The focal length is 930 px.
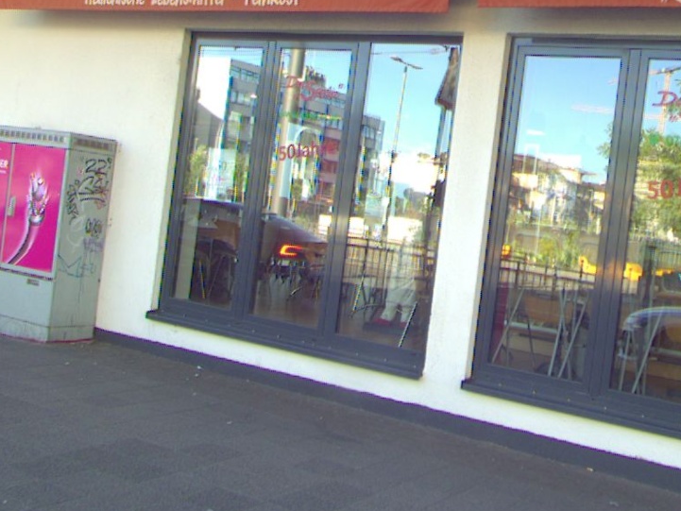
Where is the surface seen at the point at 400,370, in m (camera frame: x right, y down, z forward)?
(0.44, 0.80, 6.69)

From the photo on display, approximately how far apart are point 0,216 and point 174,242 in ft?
5.30

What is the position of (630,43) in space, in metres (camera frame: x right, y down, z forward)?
(1.89, -1.33, 5.91)

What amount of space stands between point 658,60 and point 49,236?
5114 mm

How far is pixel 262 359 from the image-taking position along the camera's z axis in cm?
738

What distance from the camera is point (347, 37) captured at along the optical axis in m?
7.10

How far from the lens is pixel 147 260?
26.7 ft

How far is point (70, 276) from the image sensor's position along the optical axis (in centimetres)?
813

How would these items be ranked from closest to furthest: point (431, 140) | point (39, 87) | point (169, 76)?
point (169, 76) → point (39, 87) → point (431, 140)

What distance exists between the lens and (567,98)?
1521cm

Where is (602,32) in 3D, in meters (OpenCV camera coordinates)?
(1.71, -1.40, 5.94)

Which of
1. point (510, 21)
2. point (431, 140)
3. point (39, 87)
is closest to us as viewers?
point (510, 21)

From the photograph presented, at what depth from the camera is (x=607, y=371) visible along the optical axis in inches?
233

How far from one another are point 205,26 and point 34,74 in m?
2.14

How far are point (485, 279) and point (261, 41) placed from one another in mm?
2745

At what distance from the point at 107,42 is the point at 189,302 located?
8.04 feet

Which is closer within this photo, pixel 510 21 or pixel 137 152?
pixel 510 21

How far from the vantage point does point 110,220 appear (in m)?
8.40

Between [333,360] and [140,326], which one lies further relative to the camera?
[140,326]

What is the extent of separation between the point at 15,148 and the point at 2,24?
66.6 inches

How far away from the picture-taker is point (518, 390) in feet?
20.4

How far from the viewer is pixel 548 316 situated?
6.73 meters
